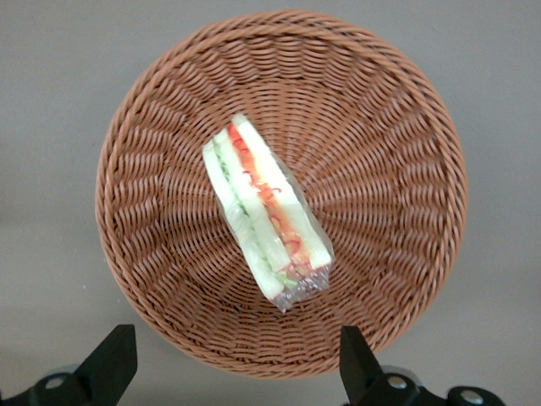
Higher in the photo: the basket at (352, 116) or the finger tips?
The basket at (352, 116).
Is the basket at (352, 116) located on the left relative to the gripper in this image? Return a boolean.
False
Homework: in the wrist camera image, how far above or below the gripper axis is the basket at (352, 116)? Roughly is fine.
Up by 12 cm.
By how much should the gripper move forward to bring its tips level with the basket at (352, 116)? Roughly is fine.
Around 16 cm.
